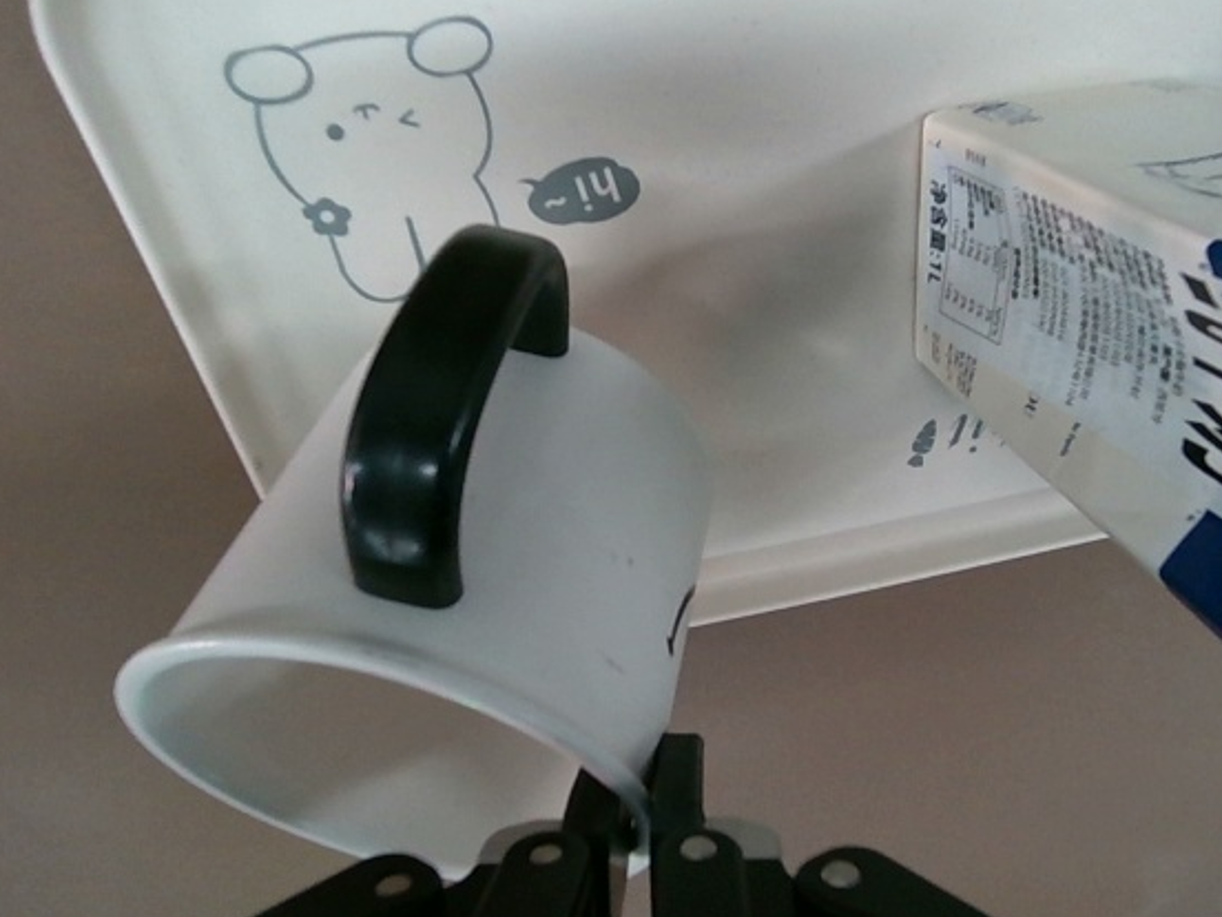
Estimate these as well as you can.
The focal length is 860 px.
How much jaw opening does the cup require? Give it in centimetres. Reply in plain English.
Answer: Width-wise, the cup comes in at 7.7 cm.
How big is the cup along its longest side? Give it in centimetres. Reply in plain English.
Answer: At full length, the cup measures close to 11.4 cm.
I'd like to know which is nearer the camera: the cup or the rabbit drawing. Reply in plain English.
Answer: Of the cup and the rabbit drawing, the one in front from the camera's view is the cup.
